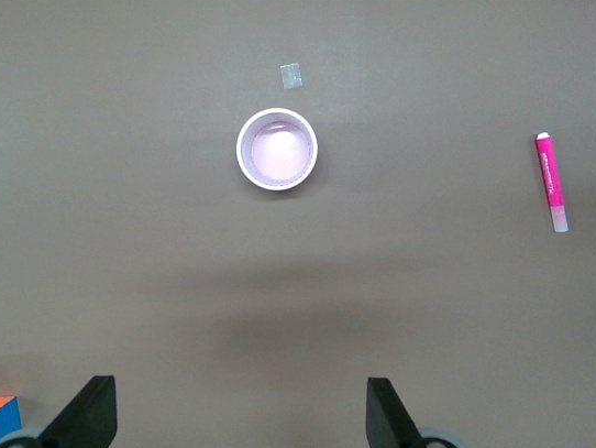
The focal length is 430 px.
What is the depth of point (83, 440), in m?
0.124
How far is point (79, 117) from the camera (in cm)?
57.5
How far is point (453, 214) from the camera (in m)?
0.566
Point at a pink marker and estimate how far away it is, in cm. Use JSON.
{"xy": [545, 150], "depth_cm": 54.1}
